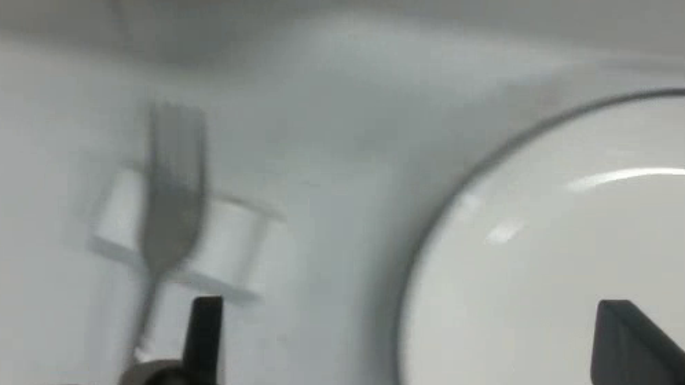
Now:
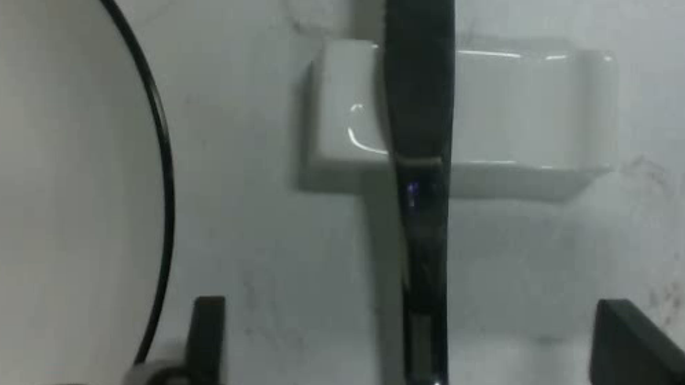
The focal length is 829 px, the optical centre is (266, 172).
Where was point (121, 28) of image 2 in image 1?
out of view
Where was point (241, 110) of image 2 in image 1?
out of view
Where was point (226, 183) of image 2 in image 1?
out of view
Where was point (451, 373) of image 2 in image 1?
out of view
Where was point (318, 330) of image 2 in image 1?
out of view
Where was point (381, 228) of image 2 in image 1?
out of view
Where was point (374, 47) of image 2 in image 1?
out of view
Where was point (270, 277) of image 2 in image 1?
out of view
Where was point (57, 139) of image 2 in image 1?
out of view
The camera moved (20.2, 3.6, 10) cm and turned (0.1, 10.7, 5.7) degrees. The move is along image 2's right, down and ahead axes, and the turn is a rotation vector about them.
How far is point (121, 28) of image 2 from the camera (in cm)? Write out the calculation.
Match in image 1: out of view, so can't triangulate
Depth by eye ≈ 19.4 cm
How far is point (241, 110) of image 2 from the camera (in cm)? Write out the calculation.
Match in image 1: out of view, so can't triangulate
Depth by eye ≈ 21.3 cm
